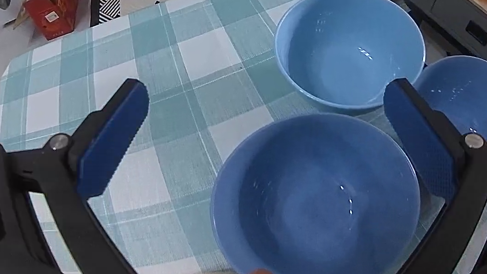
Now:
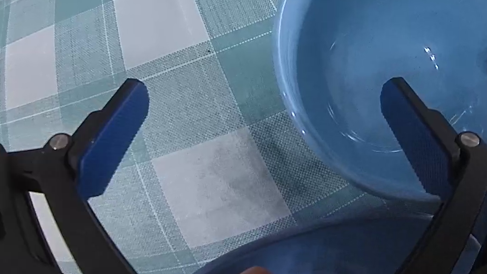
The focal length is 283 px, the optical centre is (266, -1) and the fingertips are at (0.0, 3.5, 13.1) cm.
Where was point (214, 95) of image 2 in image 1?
[246, 96]
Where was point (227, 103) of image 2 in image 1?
[255, 101]
